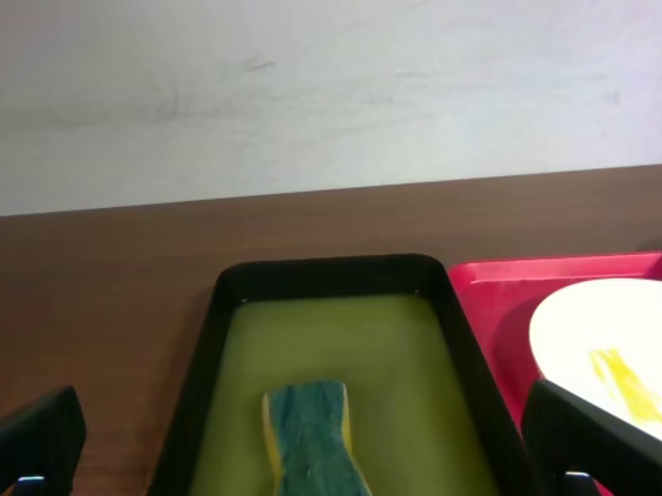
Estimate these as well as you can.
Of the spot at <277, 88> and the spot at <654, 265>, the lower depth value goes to the spot at <654, 265>.
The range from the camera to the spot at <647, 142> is 60.7 cm.
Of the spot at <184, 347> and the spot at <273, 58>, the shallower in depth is the spot at <184, 347>.
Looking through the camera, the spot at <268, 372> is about 32.4 cm away.
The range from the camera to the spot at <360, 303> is 38.8 cm.
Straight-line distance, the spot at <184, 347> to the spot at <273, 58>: 35.7 cm.
